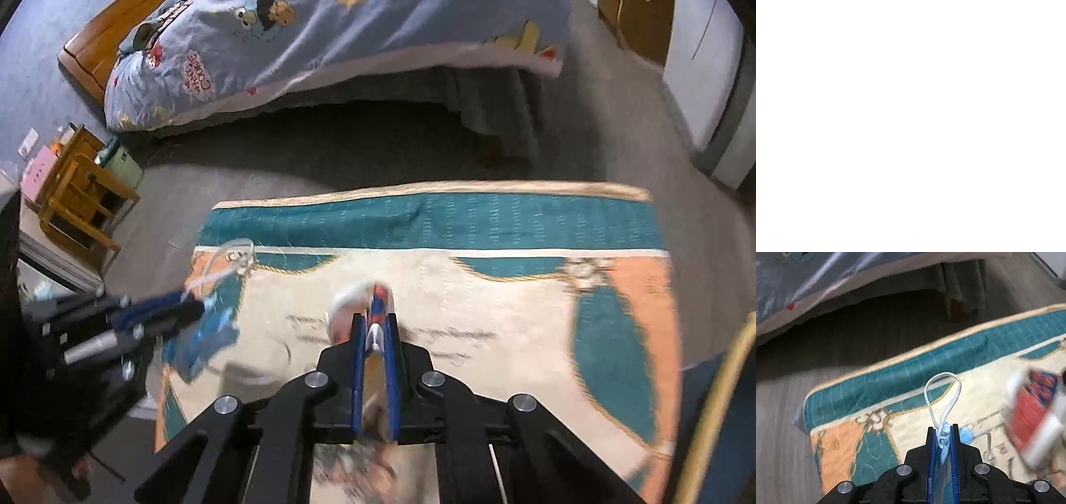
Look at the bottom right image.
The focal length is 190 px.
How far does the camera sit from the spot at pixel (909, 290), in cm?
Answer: 46.8 cm
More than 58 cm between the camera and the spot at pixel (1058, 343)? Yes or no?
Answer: No
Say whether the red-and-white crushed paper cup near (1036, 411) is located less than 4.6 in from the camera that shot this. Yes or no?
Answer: No
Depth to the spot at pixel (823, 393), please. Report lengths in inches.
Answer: 10.3 in
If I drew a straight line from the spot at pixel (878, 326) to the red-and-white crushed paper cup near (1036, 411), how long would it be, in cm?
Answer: 58.5 cm
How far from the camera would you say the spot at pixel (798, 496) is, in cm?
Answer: 40.9 cm
